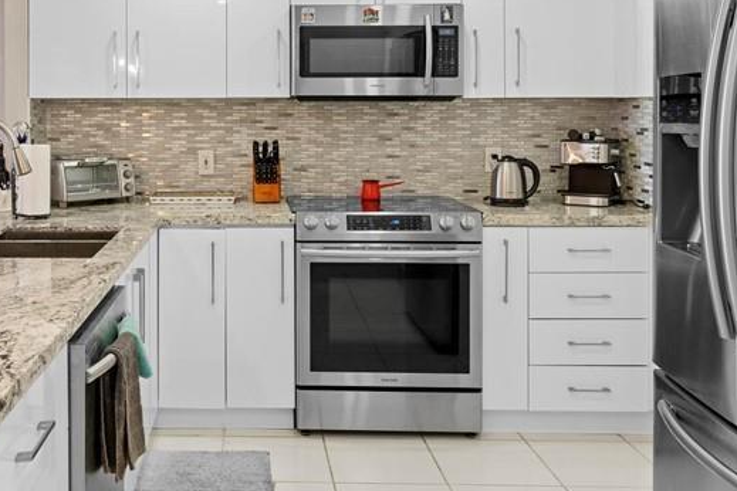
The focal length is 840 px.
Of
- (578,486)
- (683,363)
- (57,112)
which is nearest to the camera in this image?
(683,363)

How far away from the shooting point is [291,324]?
140 inches

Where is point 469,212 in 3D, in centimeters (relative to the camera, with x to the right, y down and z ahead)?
(39, -15, 358)

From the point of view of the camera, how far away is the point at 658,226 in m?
2.14

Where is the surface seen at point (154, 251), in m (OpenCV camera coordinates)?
(-0.86, 0.03, 3.31)

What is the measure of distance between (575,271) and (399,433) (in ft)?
3.21

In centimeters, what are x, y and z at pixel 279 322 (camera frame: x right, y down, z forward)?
(-38, 32, 355)

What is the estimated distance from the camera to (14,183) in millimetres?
3329

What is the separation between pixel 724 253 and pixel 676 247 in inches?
13.7

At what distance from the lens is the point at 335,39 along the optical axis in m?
3.69

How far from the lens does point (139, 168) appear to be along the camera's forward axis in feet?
13.2

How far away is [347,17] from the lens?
12.1 ft

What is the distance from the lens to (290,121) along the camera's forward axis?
13.5 ft

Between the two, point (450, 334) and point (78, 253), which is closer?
point (78, 253)

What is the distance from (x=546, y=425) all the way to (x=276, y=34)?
2018 millimetres

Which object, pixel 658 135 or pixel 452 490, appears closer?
pixel 658 135

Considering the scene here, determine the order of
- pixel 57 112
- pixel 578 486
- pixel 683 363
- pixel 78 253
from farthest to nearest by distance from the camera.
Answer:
pixel 57 112
pixel 578 486
pixel 78 253
pixel 683 363

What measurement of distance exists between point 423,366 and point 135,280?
1.36m

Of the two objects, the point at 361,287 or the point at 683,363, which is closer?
the point at 683,363

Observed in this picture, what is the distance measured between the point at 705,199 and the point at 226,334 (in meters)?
2.21

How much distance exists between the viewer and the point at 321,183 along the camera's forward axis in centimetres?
418

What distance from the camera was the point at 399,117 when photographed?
4.19 m

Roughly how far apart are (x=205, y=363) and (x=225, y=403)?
19cm
